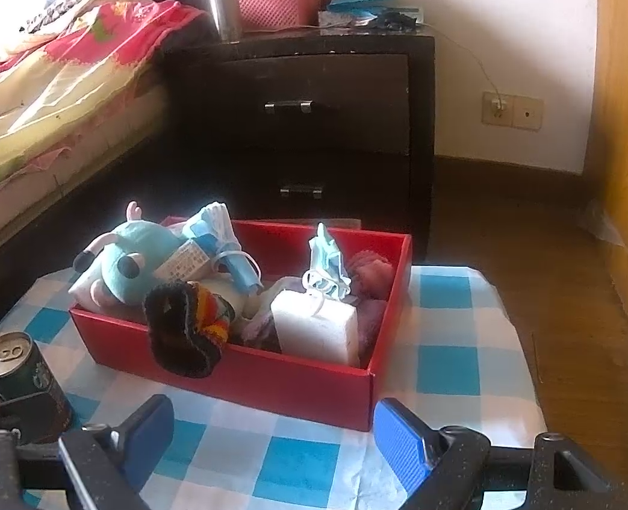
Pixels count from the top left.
(1) Taking depth into account, what's the distance between the spot at pixel (225, 188) and the spot at pixel (621, 88)?
Solution: It comes to 92.6cm.
(2) please estimate depth for the spot at pixel (265, 267)
Solution: Estimated at 48.8cm.
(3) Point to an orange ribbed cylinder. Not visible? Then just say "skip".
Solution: skip
